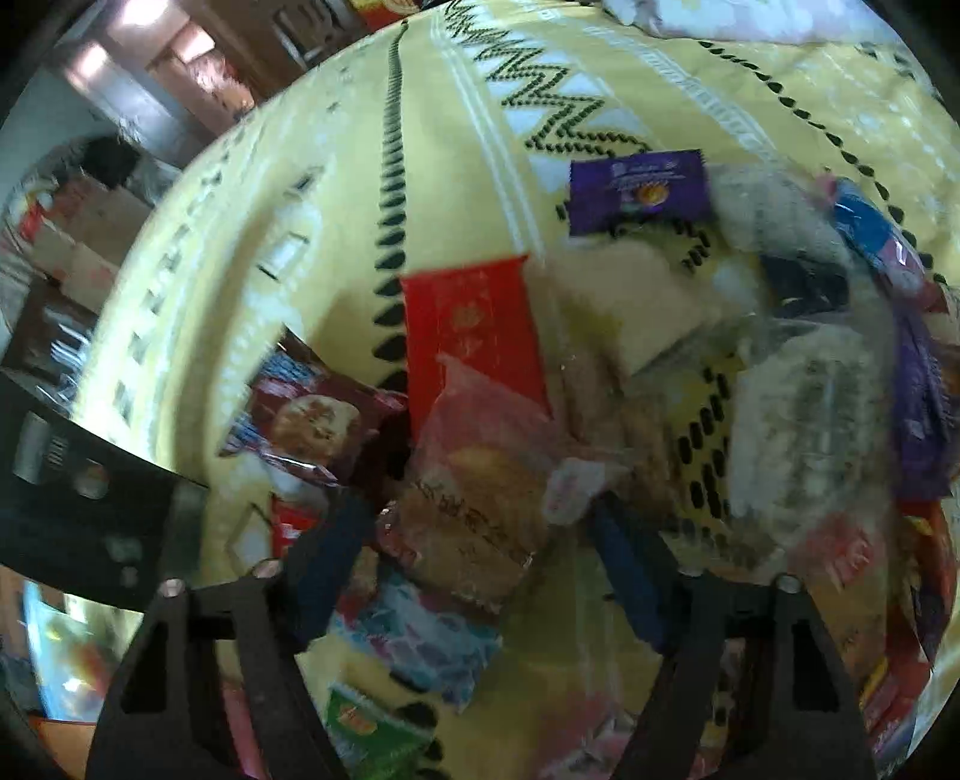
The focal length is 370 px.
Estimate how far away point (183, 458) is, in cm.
19.5
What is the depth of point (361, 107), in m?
0.29
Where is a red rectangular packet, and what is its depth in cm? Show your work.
Location: (474, 324)
Edge pixels: (407, 360), (537, 339)
Apparent size = √((537 - 407)² + (360 - 339)²) = 132 px
Actual size ≈ 5.5 cm
Distance = focal length × actual size / apparent size = 370 × 5.5 / 132 = 15.4 cm
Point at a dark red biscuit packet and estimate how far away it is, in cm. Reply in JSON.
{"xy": [312, 420], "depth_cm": 13.3}
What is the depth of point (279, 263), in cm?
22.1
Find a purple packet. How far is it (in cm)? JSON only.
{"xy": [636, 192], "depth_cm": 14.5}
